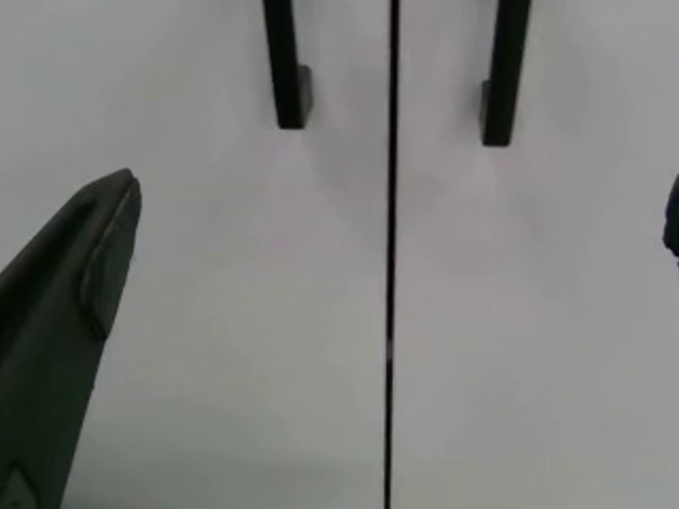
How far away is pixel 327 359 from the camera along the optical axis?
0.38 metres

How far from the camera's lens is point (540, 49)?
9.68 inches

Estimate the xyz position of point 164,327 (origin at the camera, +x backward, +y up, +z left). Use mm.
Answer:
(-387, -39, 96)

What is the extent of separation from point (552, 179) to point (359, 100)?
0.09m

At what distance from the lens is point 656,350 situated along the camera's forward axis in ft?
1.11

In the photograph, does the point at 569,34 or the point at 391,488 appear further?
the point at 391,488

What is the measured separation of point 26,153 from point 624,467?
1.186ft

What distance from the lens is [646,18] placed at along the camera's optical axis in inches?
9.13

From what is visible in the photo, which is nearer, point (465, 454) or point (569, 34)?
point (569, 34)

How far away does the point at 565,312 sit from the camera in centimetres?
33.0

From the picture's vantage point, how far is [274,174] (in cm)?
30.6

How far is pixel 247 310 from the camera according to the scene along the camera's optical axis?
1.203ft

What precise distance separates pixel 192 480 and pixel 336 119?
316 mm

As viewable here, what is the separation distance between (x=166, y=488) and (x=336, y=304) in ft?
0.80

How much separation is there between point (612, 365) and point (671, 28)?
179mm

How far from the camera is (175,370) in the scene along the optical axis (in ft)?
1.35

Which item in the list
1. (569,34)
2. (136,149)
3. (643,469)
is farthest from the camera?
(643,469)

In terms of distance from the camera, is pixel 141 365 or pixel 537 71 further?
pixel 141 365

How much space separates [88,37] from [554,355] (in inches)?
10.31

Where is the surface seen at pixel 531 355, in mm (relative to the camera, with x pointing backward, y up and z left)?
(-354, -51, -98)

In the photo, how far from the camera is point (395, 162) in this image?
0.29 m

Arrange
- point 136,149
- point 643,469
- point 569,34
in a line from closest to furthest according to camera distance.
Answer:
point 569,34
point 136,149
point 643,469

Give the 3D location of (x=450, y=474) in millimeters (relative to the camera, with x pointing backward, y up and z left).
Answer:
(-436, -135, -69)
